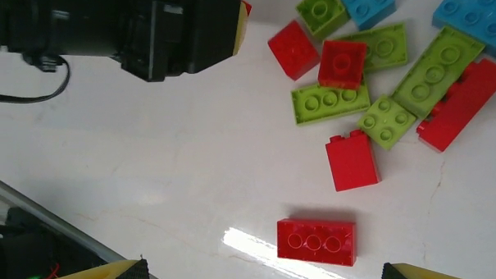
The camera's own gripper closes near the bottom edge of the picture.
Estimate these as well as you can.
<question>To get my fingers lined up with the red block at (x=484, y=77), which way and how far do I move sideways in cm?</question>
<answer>Roughly 14.3 cm right for the red block at (x=484, y=77).</answer>
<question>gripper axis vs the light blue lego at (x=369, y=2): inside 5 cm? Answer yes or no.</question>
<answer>no</answer>
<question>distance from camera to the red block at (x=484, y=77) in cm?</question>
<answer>That's 20.8 cm.</answer>
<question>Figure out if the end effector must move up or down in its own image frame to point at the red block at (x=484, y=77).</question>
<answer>In the picture, up.</answer>
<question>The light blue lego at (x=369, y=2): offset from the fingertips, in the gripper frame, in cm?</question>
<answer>The fingertips will meet the light blue lego at (x=369, y=2) after a gripper-frame move of 8.2 cm right, 7.1 cm up and 21.3 cm forward.</answer>
